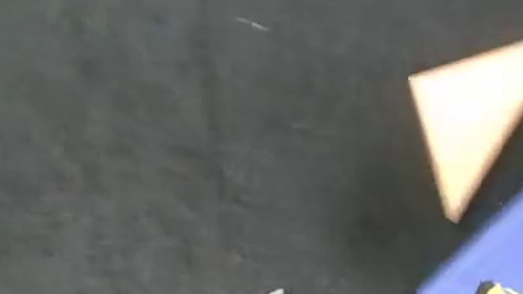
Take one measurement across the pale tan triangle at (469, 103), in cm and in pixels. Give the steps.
Actual span ≈ 2.5 cm
Opposite edges: (419, 72), (513, 130)
Apparent span = √((513 − 419)² + (130 − 72)²) = 110 px
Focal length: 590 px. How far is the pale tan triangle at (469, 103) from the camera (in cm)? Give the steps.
Depth = focal length × actual span / apparent span = 590 × 2.5 / 110 = 13.4 cm
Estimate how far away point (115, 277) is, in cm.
15.4
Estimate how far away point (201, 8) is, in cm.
14.2
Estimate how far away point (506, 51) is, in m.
0.14
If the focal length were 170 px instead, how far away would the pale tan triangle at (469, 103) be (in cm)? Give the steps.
Depth = focal length × actual span / apparent span = 170 × 2.5 / 110 = 3.9 cm
